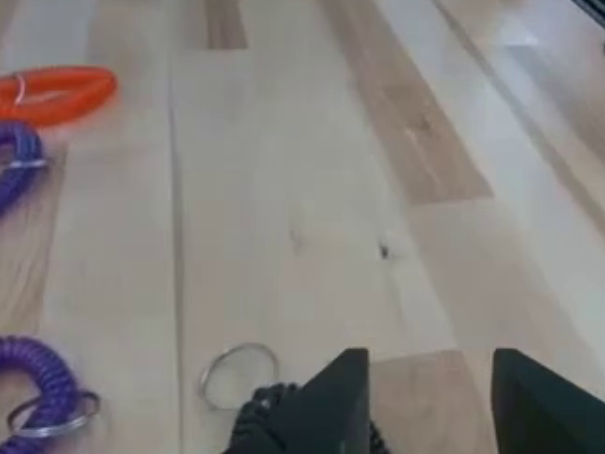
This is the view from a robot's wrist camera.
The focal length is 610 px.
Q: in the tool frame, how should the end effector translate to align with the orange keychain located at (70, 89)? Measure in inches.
Shift it 6.5 inches to the left and 1.5 inches up.
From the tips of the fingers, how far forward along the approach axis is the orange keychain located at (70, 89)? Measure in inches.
8.7 inches forward.
